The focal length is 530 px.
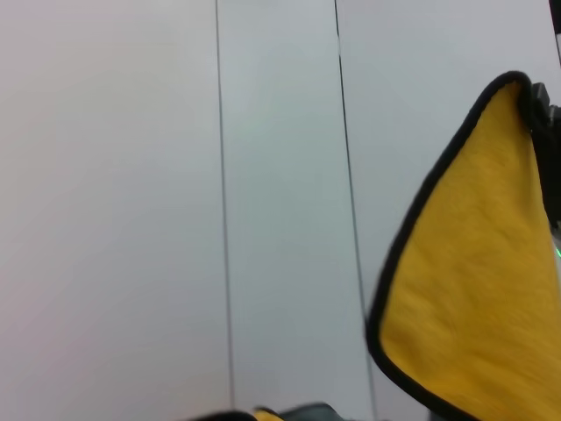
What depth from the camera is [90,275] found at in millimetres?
547

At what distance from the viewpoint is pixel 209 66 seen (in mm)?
729

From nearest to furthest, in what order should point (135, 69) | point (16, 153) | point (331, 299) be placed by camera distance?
point (16, 153)
point (135, 69)
point (331, 299)

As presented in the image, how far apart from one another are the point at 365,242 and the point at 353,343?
18.3cm

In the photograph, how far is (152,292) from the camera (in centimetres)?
59.8

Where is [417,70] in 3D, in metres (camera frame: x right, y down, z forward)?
(0.268, -0.268, 1.006)

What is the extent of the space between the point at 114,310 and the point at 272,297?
0.263 m

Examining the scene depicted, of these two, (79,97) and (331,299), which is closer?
(79,97)

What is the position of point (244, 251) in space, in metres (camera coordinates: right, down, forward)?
(-0.042, 0.052, 0.731)

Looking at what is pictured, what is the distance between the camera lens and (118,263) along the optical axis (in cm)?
57.1

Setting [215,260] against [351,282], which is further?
[351,282]

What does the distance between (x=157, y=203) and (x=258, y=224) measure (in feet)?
0.598

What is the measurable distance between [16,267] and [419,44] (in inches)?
32.10

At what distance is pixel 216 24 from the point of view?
0.749 m

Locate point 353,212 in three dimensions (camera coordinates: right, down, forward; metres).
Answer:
(0.146, -0.002, 0.987)

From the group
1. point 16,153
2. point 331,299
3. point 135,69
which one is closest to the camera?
point 16,153

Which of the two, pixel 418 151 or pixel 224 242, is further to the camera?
pixel 418 151

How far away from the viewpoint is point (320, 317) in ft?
2.842

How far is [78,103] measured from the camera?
0.564 metres

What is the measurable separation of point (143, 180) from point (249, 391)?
0.304m

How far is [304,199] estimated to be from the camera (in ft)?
2.858

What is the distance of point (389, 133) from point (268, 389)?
0.527m

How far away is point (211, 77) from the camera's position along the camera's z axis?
0.728 metres
